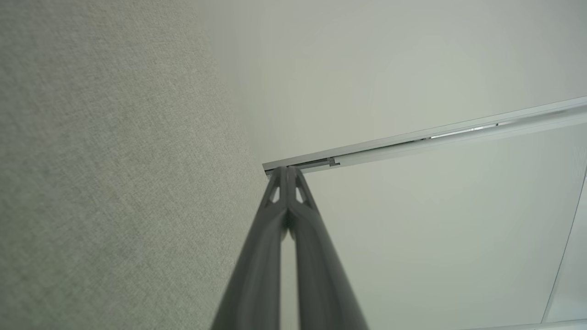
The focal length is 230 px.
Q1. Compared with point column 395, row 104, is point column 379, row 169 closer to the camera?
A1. No.

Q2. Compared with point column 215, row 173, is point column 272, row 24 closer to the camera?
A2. No.

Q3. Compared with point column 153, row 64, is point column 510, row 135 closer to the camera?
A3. No.

